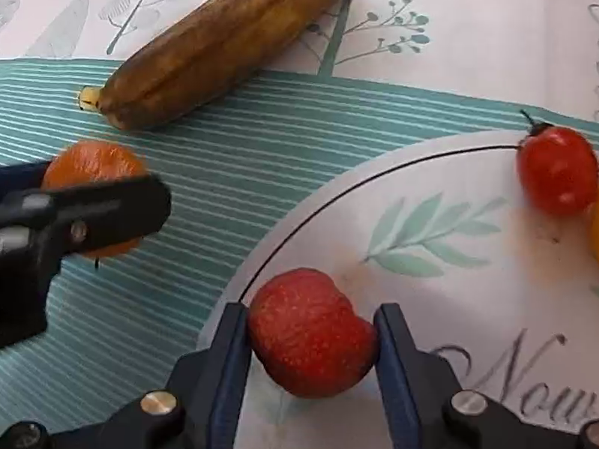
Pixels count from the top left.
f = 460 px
Sliding the mandarin at (92, 165) straight sideways out of the frame, which way is the shorter trip, left or right?
left
Suppose someone at the camera is told the mandarin at (92, 165) is leftward of the red cherry tomato at (557, 169). Were they told the truth?
yes
If the red strawberry at (309, 333) is handed over to where the red cherry tomato at (557, 169) sits, which way does it travel in the image, right or left?
right
